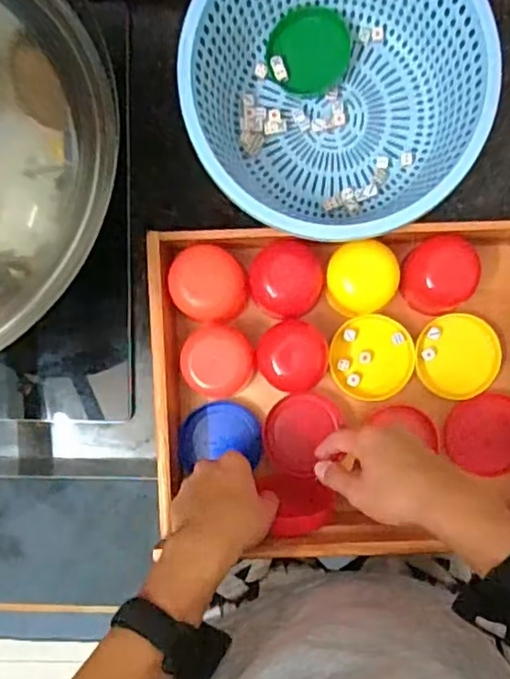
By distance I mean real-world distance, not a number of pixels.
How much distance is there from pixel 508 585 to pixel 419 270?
1.030 ft

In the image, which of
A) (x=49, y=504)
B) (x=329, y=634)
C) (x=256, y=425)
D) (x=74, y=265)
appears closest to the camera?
(x=329, y=634)

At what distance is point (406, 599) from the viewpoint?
1.669 ft

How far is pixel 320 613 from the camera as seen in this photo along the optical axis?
471mm

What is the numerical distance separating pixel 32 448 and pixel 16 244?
268 millimetres

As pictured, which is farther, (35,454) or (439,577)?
(35,454)

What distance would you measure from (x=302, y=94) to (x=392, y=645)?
541 millimetres

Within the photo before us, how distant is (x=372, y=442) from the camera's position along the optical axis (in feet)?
1.751

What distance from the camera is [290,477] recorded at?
66.9 centimetres

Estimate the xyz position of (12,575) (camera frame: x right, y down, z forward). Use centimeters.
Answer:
(-60.2, 58.9, 156.5)

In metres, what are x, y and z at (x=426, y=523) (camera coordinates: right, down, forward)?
(0.134, 0.144, 0.474)

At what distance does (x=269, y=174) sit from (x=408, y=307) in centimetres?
20.1

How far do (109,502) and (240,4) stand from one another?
1.220 meters

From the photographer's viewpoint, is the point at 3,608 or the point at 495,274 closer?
the point at 495,274

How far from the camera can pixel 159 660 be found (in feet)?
1.393

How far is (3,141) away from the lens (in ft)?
1.722

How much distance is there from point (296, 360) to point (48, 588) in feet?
4.172

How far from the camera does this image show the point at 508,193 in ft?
2.218

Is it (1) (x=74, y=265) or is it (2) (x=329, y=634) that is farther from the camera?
(1) (x=74, y=265)

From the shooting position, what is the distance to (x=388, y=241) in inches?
25.57

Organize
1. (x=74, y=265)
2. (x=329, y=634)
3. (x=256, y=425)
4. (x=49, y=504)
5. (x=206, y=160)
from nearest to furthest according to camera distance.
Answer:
(x=329, y=634) < (x=74, y=265) < (x=206, y=160) < (x=256, y=425) < (x=49, y=504)

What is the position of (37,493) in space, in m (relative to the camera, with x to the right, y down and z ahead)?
(-0.524, 0.378, 1.545)

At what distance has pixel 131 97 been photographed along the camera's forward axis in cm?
69.2
